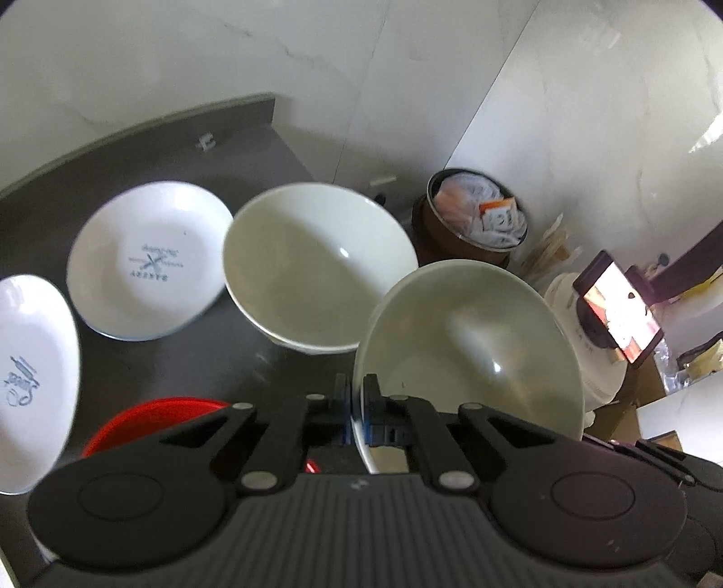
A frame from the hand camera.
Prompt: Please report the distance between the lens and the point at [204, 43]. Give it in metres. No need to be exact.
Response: 0.28

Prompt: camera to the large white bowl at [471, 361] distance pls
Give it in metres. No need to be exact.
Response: 0.22

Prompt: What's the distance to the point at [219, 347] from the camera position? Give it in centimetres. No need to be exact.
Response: 28

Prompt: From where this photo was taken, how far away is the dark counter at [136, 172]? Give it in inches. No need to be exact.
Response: 13

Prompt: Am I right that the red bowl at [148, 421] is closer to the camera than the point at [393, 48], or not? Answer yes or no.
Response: Yes

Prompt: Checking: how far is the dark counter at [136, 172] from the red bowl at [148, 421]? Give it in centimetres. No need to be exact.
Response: 33

